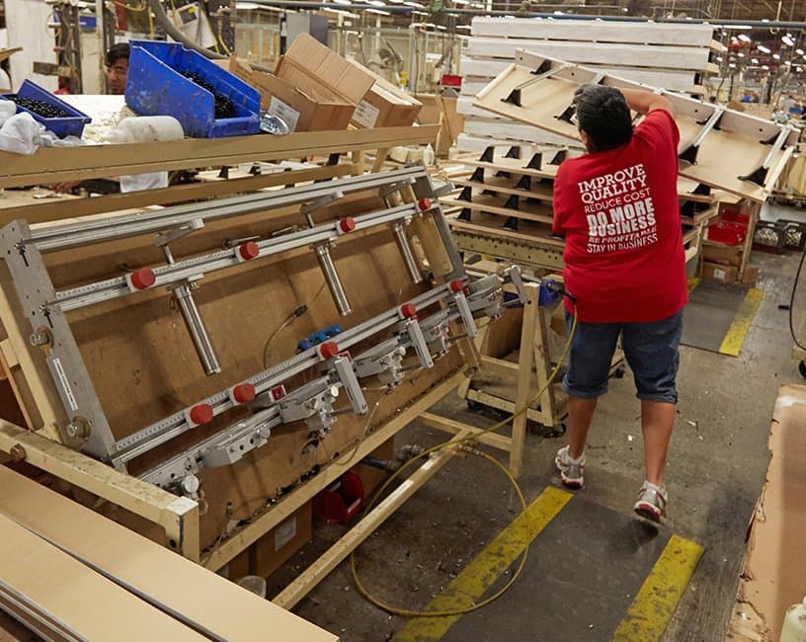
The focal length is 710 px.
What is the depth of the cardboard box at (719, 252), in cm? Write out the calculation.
Edges: (701, 251), (741, 255)
Real size: about 40.2 cm
Size in pixels = sqrt((741 - 701)^2 + (255 - 251)^2) = 40 px
Distance from the camera = focal length * real size / size in pixels = 710 * 40.2 / 40 = 713.6 cm
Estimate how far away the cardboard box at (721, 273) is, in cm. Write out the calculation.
Edges: (701, 269), (737, 276)
Real size: about 36.6 cm
Size in pixels = sqrt((737 - 701)^2 + (276 - 269)^2) = 37 px
Distance from the camera = focal length * real size / size in pixels = 710 * 36.6 / 37 = 702.3 cm
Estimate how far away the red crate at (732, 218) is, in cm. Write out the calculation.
Edges: (719, 213), (749, 221)
Real size: about 29.2 cm
Size in pixels = sqrt((749 - 719)^2 + (221 - 213)^2) = 31 px
Distance from the camera = focal length * real size / size in pixels = 710 * 29.2 / 31 = 668.8 cm
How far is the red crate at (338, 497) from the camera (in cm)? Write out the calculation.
Edges: (316, 519), (362, 482)
Real size: about 24.8 cm
Size in pixels = sqrt((362 - 316)^2 + (519 - 482)^2) = 59 px
Distance from the camera = focal length * real size / size in pixels = 710 * 24.8 / 59 = 298.4 cm
